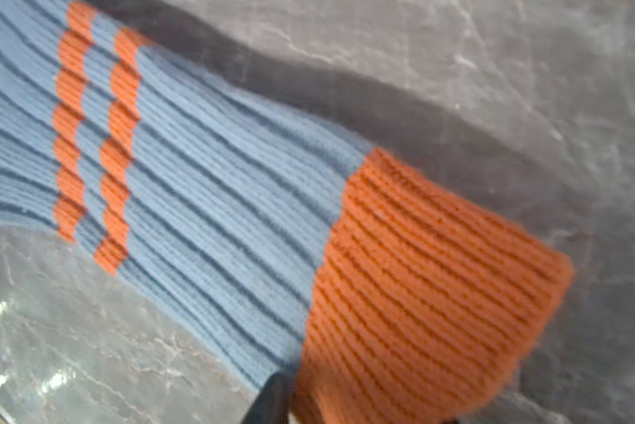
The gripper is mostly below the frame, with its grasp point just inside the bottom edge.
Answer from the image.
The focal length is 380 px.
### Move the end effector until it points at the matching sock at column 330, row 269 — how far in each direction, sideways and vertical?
Left 4 millimeters and up 33 millimeters

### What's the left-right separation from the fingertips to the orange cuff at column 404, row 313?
Right 12 millimeters

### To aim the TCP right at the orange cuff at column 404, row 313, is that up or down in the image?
Up

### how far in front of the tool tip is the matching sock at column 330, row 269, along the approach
Approx. 7 millimeters

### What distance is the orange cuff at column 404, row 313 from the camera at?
Approx. 77 millimeters

